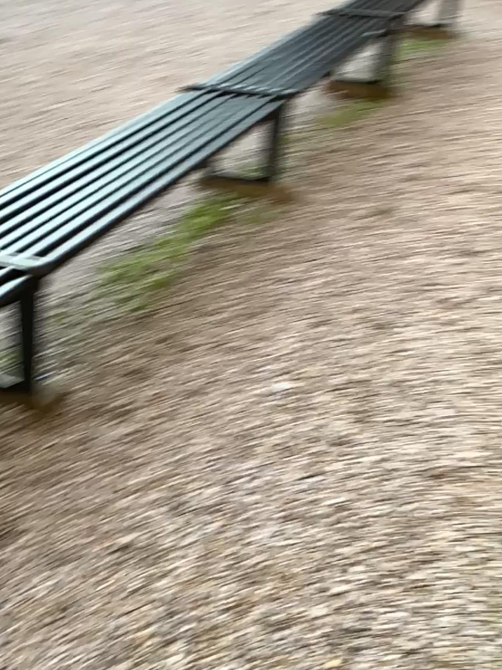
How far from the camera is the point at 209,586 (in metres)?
2.17

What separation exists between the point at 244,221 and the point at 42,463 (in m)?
1.84

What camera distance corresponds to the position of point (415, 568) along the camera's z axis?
7.29ft

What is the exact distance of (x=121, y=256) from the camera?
3866 mm

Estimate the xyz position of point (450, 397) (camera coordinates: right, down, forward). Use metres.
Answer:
(0.62, 0.19, 2.86)

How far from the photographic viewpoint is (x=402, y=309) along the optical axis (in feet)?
11.0

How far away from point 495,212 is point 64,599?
277 centimetres

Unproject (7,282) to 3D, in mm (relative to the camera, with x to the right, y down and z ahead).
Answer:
(-676, -145, 2601)

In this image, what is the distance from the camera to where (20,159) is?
4733mm

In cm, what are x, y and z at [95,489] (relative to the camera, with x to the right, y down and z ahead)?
(-41, 41, 250)

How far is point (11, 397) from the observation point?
9.58 ft

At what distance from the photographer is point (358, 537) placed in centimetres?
232

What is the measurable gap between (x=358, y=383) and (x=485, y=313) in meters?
0.68

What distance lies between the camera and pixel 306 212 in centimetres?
422

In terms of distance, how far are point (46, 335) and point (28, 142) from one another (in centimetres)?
200

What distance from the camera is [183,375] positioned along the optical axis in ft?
9.87
